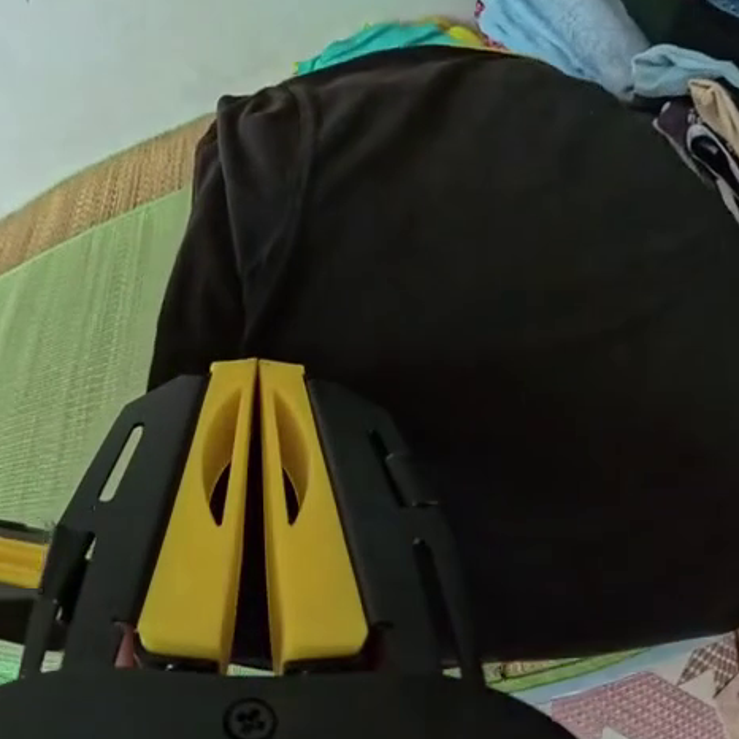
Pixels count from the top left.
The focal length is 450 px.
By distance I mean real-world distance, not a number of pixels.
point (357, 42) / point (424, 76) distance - 0.61 m.
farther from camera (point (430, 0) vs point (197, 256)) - Point (430, 0).
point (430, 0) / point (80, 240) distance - 0.91 m.
